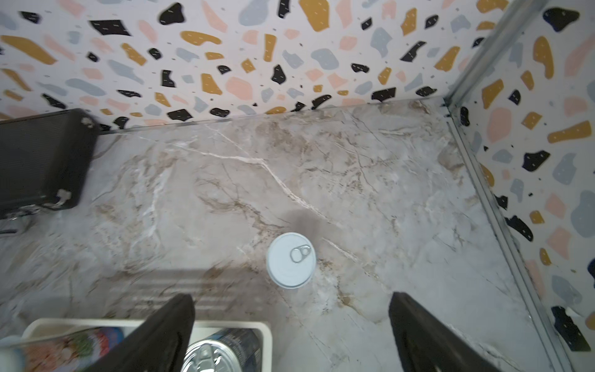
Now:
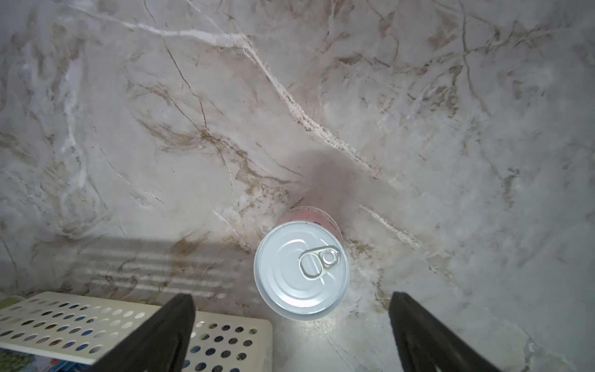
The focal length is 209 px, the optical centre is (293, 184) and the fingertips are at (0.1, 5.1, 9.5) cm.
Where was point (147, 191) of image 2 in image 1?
[195, 237]
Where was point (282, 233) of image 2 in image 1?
[280, 241]
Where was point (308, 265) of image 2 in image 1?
[295, 256]
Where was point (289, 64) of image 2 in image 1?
[284, 171]
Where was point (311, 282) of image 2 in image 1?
[297, 266]
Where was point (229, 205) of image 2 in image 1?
[247, 242]
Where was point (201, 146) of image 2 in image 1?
[234, 209]
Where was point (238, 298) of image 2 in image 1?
[247, 307]
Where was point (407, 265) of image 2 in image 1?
[353, 272]
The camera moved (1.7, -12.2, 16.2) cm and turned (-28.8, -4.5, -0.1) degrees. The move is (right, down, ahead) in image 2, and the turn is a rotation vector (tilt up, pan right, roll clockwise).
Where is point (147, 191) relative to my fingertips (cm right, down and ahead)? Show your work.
Same point in image 1: (195, 237)
Lens distortion: small
Without the rotation = (195, 237) rotated by (28.8, 4.5, 0.1) degrees = (214, 129)
Shift in x = 214 - 147 = 67 px
Pixels from centre = 214 - 293 = -79 px
Depth = (focal length × move right - pixels from centre × move ahead) / shift = (209 × 1.7 - (-79) × 16.2) / 67 = (355.3 - (-1279.8)) / 67 = 1635.1 / 67 = 24.4 cm
Right of the camera = (x - centre x) × depth / focal length = (147 - 293) × 24.4 / 209 = -17.0 cm
Down from the camera = (y - centre y) × depth / focal length = (191 - 184) × 24.4 / 209 = 0.8 cm
From the fingertips = (right, down, depth) - fingertips = (-17.0, 0.8, 24.4) - (0.1, 5.1, 9.5) = (-17.1, -4.3, 14.9) cm
Is that point where the fingertips would close? no
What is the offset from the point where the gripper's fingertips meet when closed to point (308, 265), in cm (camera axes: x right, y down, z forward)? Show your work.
Same point in image 1: (295, 256)
Lens distortion: small
Without the rotation = (295, 256) rotated by (28.8, 4.5, 0.1) degrees = (311, 148)
Shift in y = 148 - 265 = -117 px
Pixels from centre = 148 - 184 = -36 px
Depth = (focal length × move down - pixels from centre × move ahead) / shift = (209 × (-12.2) - (-36) × 16.2) / (-117) = (-2549.8 - (-583.2)) / (-117) = -1966.6 / (-117) = 16.8 cm
Right of the camera ≈ 1.3 cm
Down from the camera ≈ 6.0 cm
From the fingertips = (right, down, depth) - fingertips = (1.3, 6.0, 16.8) - (0.1, 5.1, 9.5) = (1.2, 0.9, 7.3) cm
Is that point where the fingertips would close? no
